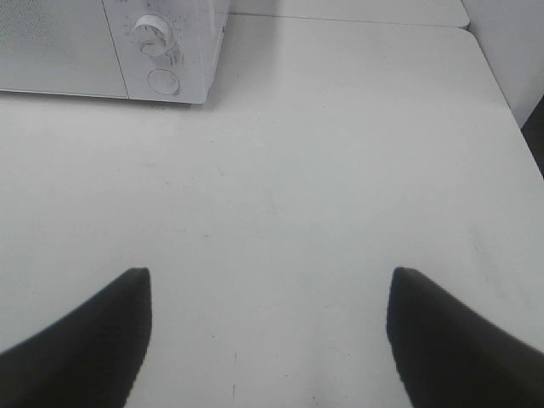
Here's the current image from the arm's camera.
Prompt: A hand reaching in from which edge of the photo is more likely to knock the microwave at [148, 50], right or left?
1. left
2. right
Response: 1

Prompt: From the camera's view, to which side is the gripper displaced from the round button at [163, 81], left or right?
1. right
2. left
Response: 1

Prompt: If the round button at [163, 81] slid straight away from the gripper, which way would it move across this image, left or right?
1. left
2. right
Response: 1

